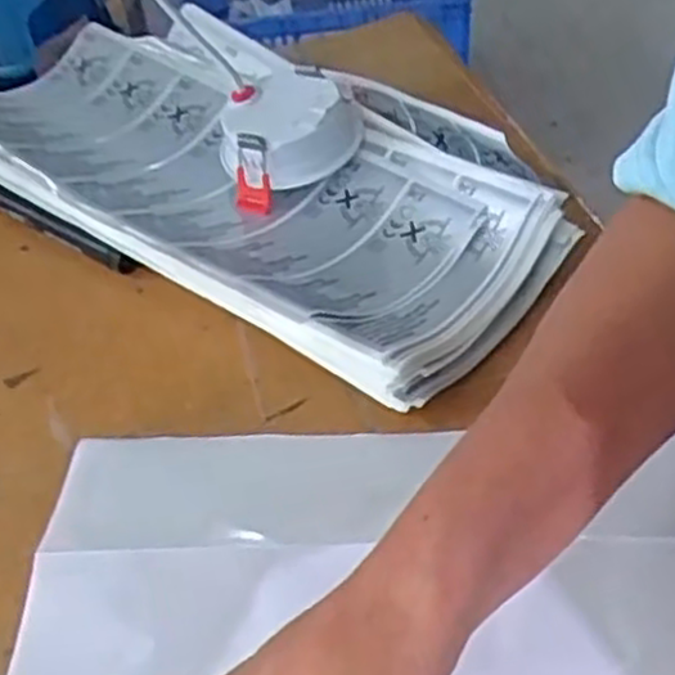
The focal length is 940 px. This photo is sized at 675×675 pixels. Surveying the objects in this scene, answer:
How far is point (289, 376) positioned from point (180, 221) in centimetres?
9.7

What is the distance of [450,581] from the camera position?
0.702 ft

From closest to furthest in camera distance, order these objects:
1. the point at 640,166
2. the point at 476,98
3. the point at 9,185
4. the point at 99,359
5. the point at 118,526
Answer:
the point at 640,166 < the point at 118,526 < the point at 99,359 < the point at 9,185 < the point at 476,98

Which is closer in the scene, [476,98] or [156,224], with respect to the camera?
[156,224]

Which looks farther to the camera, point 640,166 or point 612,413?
point 640,166

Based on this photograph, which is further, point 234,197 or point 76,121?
point 76,121

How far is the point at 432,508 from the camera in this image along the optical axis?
0.752 feet

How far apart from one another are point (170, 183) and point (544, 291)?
20.2 centimetres

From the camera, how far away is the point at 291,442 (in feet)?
1.287

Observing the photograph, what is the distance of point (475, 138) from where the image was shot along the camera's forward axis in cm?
46.4

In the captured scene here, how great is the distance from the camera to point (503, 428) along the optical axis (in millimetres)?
258

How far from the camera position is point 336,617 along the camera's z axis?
20.9 cm

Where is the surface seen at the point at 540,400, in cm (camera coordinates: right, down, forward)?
(5.7, 1.8, 26.0)

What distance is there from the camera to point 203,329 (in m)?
0.449

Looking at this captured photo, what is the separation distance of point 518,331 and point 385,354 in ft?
0.253

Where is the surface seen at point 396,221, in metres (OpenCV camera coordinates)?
(0.029, -0.055, 0.456)

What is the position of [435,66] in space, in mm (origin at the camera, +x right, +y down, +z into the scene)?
(64, -173, 617)

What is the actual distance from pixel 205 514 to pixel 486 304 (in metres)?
0.156

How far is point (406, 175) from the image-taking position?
18.46 inches

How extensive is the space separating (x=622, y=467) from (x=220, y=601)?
149 millimetres

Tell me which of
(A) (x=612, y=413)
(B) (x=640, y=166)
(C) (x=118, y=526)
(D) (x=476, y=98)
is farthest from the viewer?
(D) (x=476, y=98)

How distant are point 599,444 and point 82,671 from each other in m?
0.189

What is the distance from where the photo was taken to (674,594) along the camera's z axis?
12.40 inches
